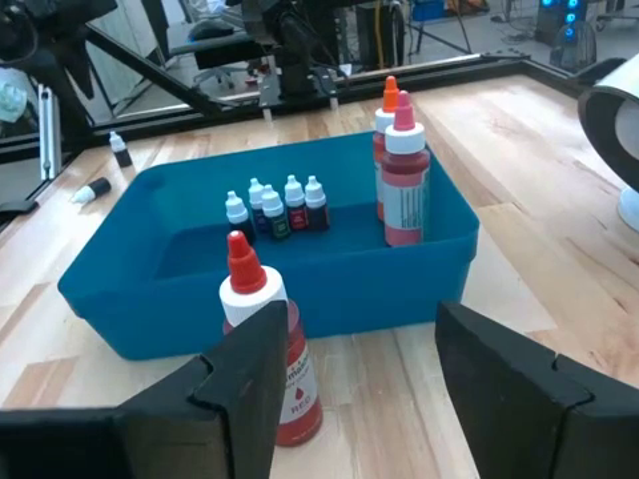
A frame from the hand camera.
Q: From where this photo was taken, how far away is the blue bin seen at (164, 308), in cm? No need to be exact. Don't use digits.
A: twenty-five centimetres
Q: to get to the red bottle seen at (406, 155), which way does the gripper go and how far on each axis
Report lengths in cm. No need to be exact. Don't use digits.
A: right by five centimetres, up by one centimetre, forward by twenty-one centimetres
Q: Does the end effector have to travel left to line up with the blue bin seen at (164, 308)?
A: yep
